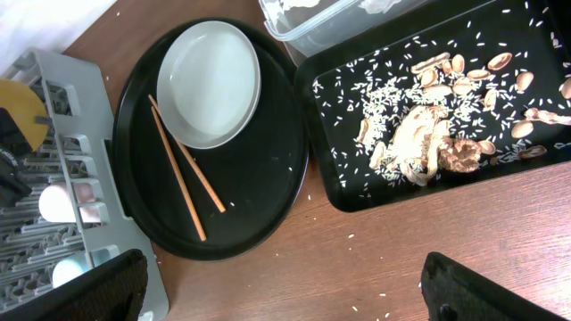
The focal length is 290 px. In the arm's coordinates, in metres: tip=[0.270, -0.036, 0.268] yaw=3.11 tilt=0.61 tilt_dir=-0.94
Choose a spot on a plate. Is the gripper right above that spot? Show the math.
Plate: pixel (209, 75)
Going straight down, the gripper lands at: (373, 197)
Offset right in the image: about -0.242 m
Offset up in the image: about 0.178 m
Image right, in the arm's axes = (cos(yaw), sin(yaw)) = (cos(3.11), sin(3.11)) = (-1.000, 0.032)
Image up, in the arm's axes = (-sin(yaw), cos(yaw)) = (-0.032, -1.000)
Move = offset right * image right + offset up * image up = -0.242 * (-1.000, 0.032) + 0.178 * (-0.032, -1.000) = (0.236, -0.186) m
Target = tip + move = (0.270, -0.036) + (0.236, -0.186) = (0.506, -0.222) m
Distance to move = sqrt(0.236^2 + (-0.186)^2) = 0.300 m
Lined up (within 0.02 m)? 0.300 >= 0.02, so no
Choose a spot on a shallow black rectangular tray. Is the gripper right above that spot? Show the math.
Shallow black rectangular tray: pixel (437, 22)
Going straight down, the gripper lands at: (373, 197)
Offset right in the image: about 0.072 m
Offset up in the image: about 0.197 m
Image right, in the arm's axes = (cos(yaw), sin(yaw)) = (cos(3.11), sin(3.11)) = (-1.000, 0.032)
Image up, in the arm's axes = (-sin(yaw), cos(yaw)) = (-0.032, -1.000)
Move = offset right * image right + offset up * image up = 0.072 * (-1.000, 0.032) + 0.197 * (-0.032, -1.000) = (-0.078, -0.195) m
Target = tip + move = (0.270, -0.036) + (-0.078, -0.195) = (0.192, -0.231) m
Distance to move = sqrt((-0.078)^2 + (-0.195)^2) = 0.210 m
Lined up (within 0.02 m)? 0.210 >= 0.02, so no
